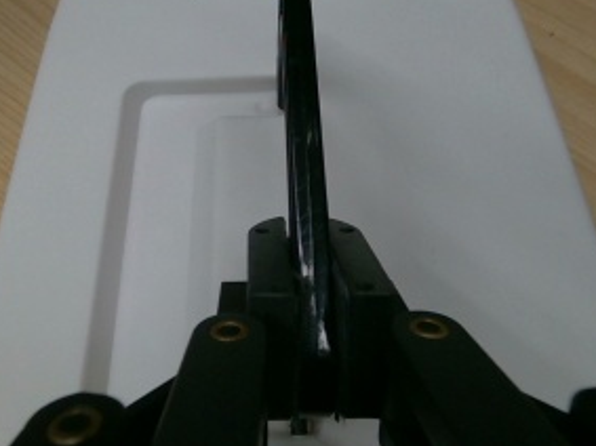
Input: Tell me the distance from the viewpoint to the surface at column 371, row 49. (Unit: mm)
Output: 190 mm
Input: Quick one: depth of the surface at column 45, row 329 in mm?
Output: 121 mm
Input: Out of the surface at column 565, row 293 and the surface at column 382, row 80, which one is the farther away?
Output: the surface at column 382, row 80
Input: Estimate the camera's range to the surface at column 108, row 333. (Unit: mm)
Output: 129 mm
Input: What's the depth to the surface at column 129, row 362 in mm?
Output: 126 mm
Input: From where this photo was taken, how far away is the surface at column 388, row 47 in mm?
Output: 191 mm
